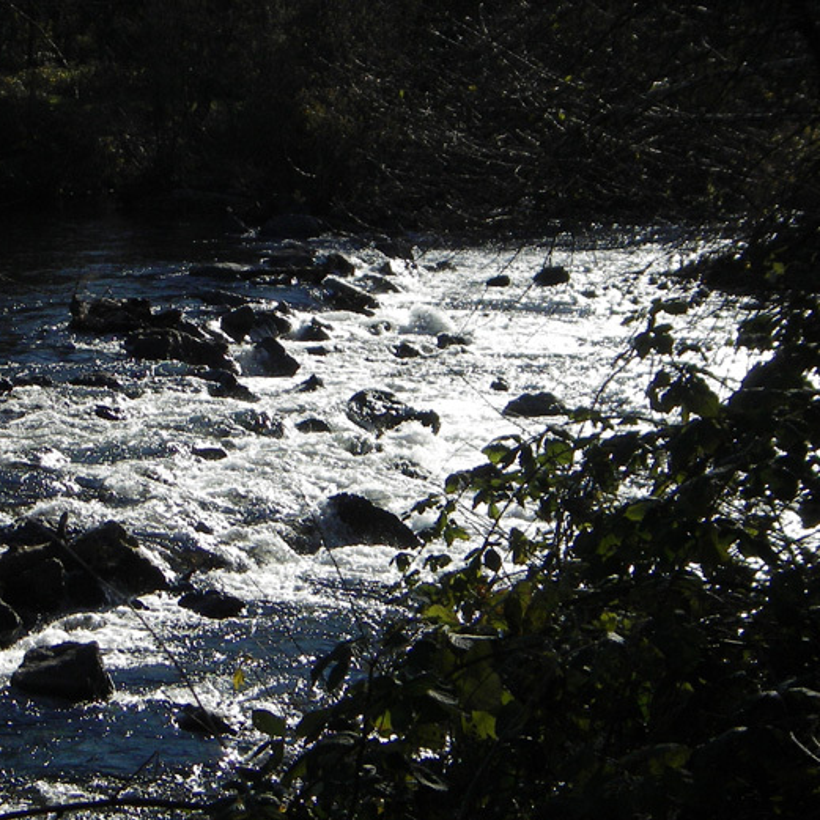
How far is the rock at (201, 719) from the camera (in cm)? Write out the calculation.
Opposite edges: (175, 714), (236, 732)
Real size: about 35.4 cm
Size in pixels = sqrt((236 - 175)^2 + (732 - 714)^2) = 64 px
Focal length: about 2290 px
Depth = focal length * real size / size in pixels = 2290 * 35.4 / 64 = 1266.7 cm
